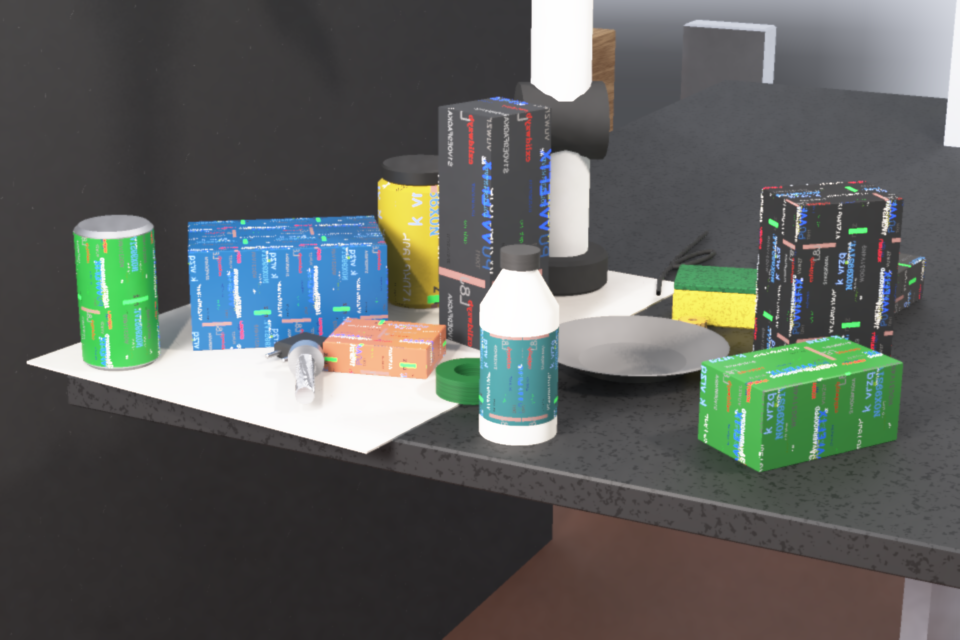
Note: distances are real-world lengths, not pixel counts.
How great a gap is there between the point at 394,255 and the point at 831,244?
1.422 feet

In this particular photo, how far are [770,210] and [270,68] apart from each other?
98.1cm

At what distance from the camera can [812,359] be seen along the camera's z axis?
1.285 m

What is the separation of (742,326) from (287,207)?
2.908 ft

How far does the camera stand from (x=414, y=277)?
1596 mm

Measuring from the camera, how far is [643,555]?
3.229m

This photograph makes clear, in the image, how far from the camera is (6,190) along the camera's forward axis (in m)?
1.783

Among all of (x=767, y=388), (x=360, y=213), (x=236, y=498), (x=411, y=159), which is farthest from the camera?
(x=360, y=213)

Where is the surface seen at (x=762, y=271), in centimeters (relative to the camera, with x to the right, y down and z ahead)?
(23.5, -4.0, 141.2)

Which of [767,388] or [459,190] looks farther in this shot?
[459,190]

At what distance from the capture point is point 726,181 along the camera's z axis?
2.141 metres

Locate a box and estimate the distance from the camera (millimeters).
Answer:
(488, 201), 1444 millimeters

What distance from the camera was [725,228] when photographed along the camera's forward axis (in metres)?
1.915

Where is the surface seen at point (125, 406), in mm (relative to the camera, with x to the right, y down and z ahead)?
(-296, 72, 1413)

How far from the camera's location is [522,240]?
1480 mm

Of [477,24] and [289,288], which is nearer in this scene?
[289,288]

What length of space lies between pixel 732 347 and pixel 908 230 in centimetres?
49.1

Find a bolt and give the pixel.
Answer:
(305, 368)

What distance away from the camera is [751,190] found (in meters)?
2.094
